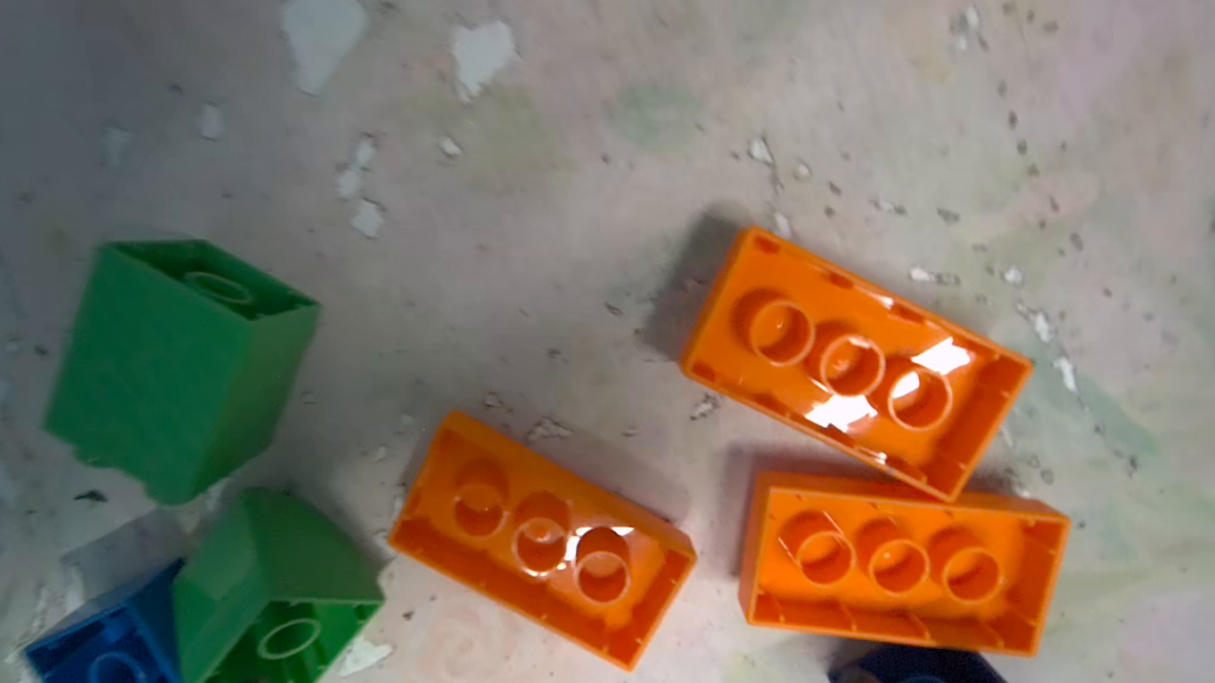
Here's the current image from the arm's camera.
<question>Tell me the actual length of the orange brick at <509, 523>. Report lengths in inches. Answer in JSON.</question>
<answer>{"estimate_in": 2.5}</answer>
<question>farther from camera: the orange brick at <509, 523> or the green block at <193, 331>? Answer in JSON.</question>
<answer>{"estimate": "orange brick"}</answer>
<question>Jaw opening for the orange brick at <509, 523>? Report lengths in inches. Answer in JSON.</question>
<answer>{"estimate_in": 1.3}</answer>
